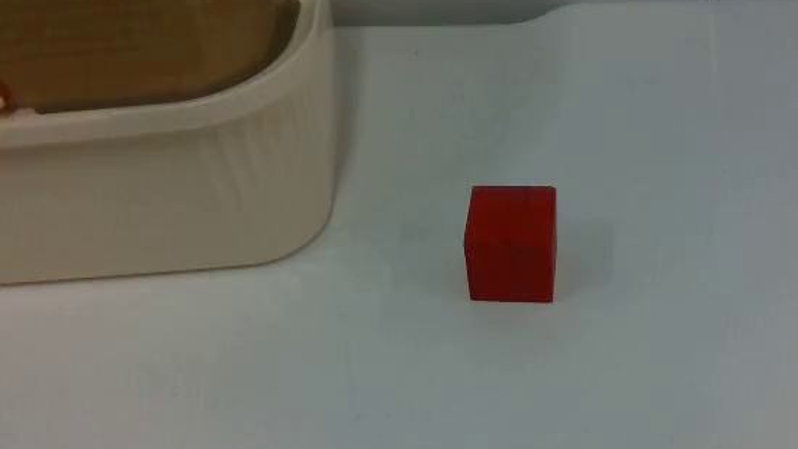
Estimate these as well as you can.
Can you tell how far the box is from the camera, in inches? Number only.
19.0
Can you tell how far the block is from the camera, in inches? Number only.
18.7
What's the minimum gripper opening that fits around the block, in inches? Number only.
1.9
